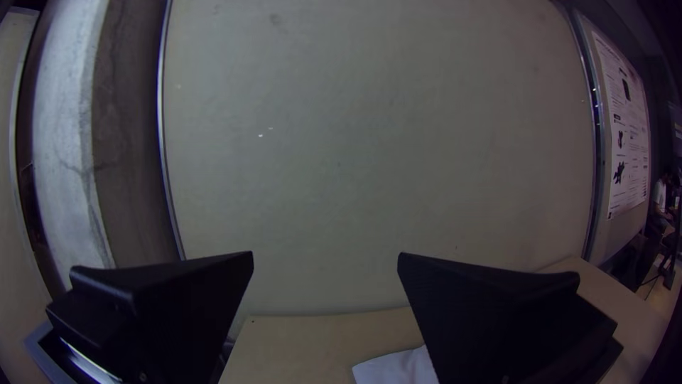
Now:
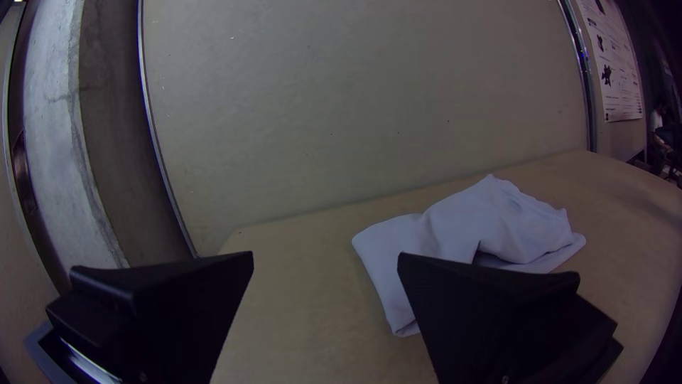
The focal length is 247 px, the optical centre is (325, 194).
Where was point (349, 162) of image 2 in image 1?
[356, 276]
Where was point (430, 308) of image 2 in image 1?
on the gripper
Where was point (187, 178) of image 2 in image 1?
hidden
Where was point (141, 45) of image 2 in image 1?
[161, 112]
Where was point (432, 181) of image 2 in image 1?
hidden
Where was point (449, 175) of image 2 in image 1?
hidden
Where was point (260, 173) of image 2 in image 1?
[275, 274]
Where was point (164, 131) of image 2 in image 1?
[183, 214]
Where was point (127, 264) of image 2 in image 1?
hidden
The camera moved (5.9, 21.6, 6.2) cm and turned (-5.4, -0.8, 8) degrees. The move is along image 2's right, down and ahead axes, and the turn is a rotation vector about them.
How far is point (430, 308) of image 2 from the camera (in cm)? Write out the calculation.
Same point in image 1: it moves with the camera, so can't triangulate
Depth by eye ≈ 7.5 cm
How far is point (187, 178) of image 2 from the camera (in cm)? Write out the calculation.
Same point in image 1: hidden, so can't triangulate
Depth by eye ≈ 56.7 cm
